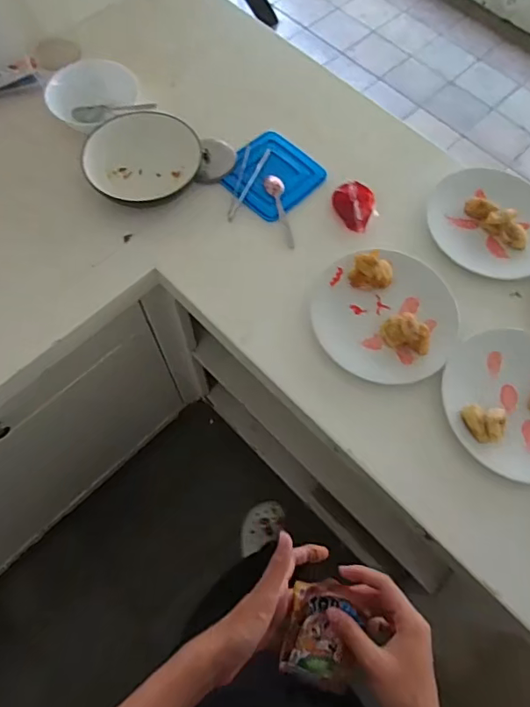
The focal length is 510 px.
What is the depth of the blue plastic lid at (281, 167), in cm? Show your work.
Edges: (240, 148), (301, 202)
Physical span ≈ 13.0 cm
Span in pixels = √((301 − 240)² + (202 − 148)²) = 81 px
Distance from the camera = focal length × physical span ÷ span in pixels = 510 × 13.0 ÷ 81 = 81.9 cm
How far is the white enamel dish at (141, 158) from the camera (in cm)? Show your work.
Edges: (81, 157), (202, 157)
Physical span ≈ 18.5 cm
Span in pixels = 202 − 81 = 121 px
Distance from the camera = focal length × physical span ÷ span in pixels = 510 × 18.5 ÷ 121 = 78.0 cm
